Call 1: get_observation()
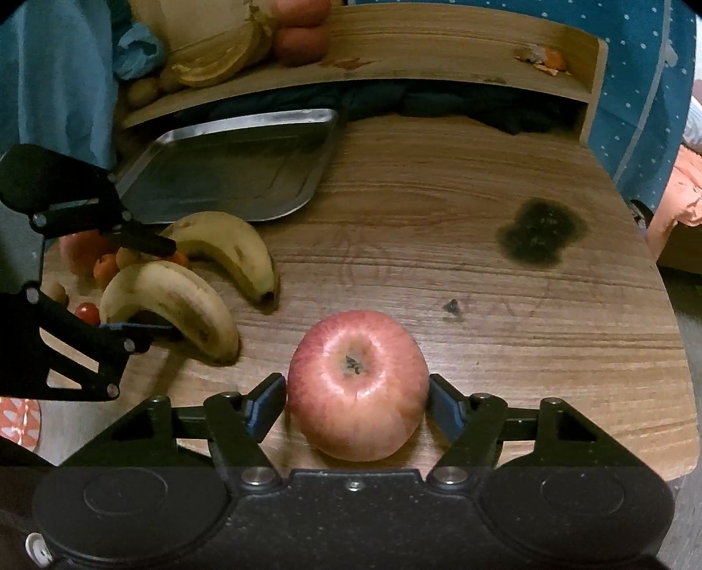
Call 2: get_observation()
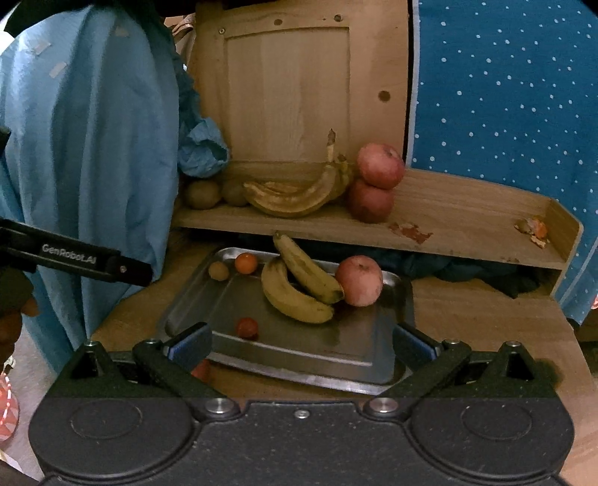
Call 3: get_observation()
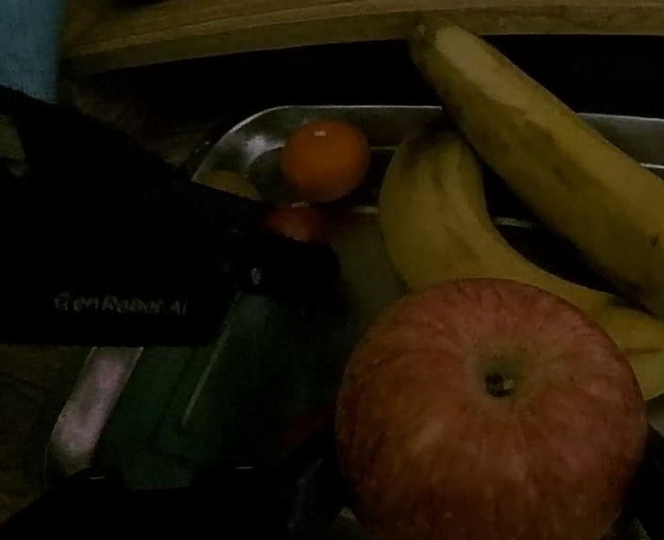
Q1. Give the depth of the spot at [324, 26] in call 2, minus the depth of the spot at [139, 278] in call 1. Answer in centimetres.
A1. 13.0 centimetres.

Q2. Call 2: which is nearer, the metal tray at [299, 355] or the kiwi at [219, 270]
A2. The metal tray.

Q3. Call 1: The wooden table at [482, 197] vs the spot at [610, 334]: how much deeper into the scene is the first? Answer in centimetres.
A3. Approximately 8.1 centimetres.

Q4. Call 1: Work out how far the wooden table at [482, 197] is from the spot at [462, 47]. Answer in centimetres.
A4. Approximately 24.6 centimetres.

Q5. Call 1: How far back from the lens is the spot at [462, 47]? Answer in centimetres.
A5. Approximately 30.3 centimetres.

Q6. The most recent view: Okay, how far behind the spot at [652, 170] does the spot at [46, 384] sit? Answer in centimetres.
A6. Approximately 3.9 centimetres.

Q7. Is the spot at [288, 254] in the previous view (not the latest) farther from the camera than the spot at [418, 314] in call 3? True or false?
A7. True.

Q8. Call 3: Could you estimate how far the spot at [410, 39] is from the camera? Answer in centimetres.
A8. Approximately 20.6 centimetres.

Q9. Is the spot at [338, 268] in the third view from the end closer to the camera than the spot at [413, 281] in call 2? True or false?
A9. True.

